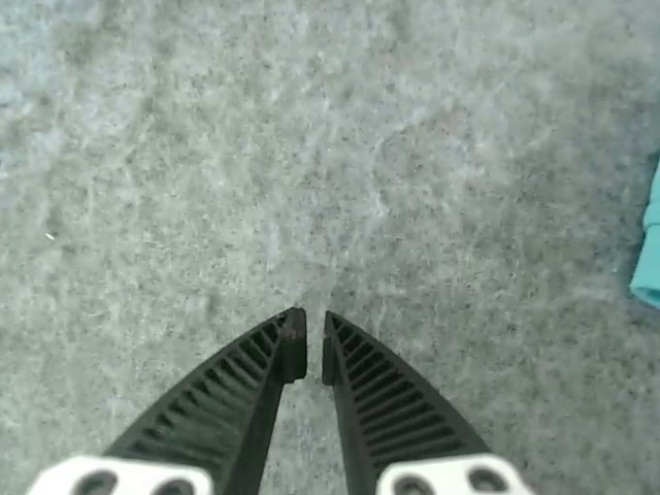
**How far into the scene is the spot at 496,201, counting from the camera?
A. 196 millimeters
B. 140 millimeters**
B. 140 millimeters

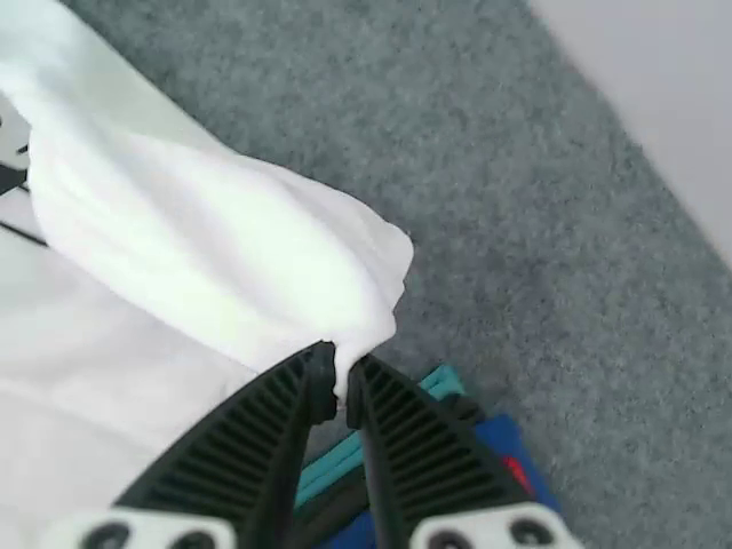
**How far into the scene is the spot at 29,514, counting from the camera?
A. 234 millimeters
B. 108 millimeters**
A. 234 millimeters

